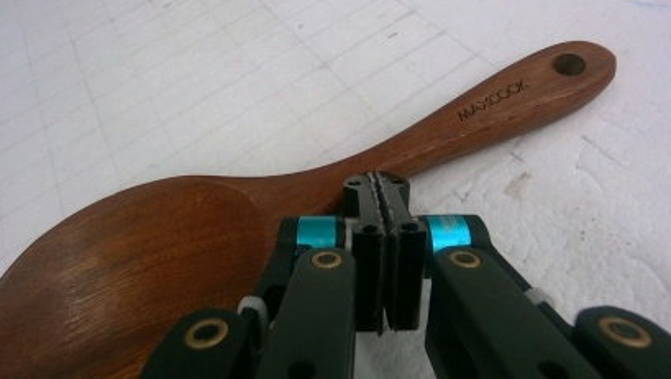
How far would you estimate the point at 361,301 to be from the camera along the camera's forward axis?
74mm

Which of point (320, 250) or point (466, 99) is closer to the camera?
point (320, 250)

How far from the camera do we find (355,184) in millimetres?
91

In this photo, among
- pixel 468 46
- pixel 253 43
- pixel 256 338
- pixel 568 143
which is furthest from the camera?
pixel 253 43

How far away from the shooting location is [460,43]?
0.142 meters

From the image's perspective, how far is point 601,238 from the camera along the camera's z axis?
0.097 metres

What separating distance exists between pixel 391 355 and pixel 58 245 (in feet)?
0.296

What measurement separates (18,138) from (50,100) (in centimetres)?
2.3

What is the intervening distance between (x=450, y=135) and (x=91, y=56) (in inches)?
7.45

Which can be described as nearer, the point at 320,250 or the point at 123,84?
the point at 320,250

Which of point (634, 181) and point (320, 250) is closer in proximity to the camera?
point (320, 250)

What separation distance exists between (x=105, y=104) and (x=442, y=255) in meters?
0.166

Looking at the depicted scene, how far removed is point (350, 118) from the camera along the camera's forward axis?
5.23 inches

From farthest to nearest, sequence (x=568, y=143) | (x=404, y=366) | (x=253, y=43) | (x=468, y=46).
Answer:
(x=253, y=43)
(x=468, y=46)
(x=568, y=143)
(x=404, y=366)

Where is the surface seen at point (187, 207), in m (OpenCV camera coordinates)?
(-0.040, 0.005, 0.096)

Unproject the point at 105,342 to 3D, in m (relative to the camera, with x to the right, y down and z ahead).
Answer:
(-0.052, 0.035, 0.081)

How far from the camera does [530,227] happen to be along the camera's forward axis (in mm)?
102

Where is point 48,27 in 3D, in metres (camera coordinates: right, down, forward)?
(-0.168, -0.095, 0.207)

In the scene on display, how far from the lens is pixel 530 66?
0.325 ft

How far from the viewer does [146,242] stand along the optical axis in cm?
9.2

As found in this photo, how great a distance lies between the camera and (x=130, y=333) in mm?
82

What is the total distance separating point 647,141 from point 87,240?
0.162 metres
